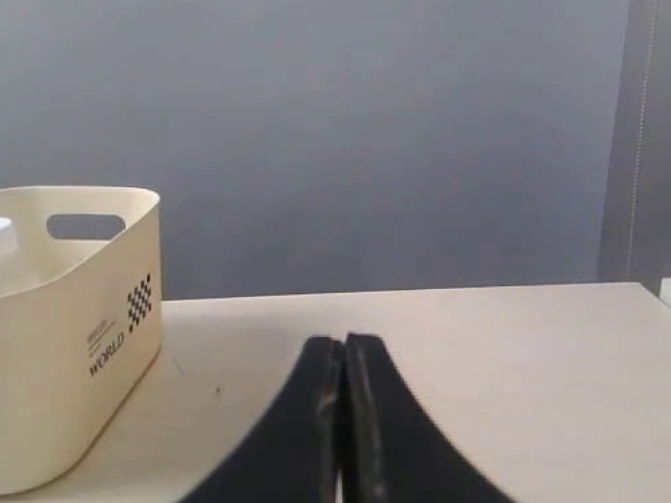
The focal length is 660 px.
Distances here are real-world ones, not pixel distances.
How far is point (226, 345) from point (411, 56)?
439 millimetres

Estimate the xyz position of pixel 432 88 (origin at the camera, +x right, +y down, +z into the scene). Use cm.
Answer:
(12.5, -20.9, 83.4)

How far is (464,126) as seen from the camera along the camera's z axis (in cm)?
85.2

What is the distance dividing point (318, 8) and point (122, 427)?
0.54 metres

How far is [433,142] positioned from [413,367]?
38.6 centimetres

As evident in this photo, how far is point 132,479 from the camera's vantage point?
0.46 m

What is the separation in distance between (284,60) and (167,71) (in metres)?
0.15

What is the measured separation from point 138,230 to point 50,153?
1.398ft

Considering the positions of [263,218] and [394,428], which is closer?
[394,428]

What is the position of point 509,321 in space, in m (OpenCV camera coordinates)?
(0.166, 0.067, 0.632)

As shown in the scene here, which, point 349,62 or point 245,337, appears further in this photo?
point 349,62

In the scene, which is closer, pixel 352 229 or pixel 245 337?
pixel 245 337

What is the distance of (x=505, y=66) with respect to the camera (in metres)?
0.82

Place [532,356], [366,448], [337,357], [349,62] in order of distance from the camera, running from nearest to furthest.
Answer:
[366,448]
[337,357]
[532,356]
[349,62]

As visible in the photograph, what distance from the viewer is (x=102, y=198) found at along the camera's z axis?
24.43 inches

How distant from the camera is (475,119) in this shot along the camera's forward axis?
0.85 meters

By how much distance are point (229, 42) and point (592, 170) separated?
0.51m

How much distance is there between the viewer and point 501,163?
870 millimetres

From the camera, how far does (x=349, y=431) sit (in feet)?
0.31

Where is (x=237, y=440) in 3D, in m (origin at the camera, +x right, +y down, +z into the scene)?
(-0.070, 0.135, 0.486)

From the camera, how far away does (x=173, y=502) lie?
43.5cm

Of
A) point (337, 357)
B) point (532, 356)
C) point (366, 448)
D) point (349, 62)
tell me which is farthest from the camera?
point (349, 62)

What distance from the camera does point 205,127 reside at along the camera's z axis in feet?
2.81
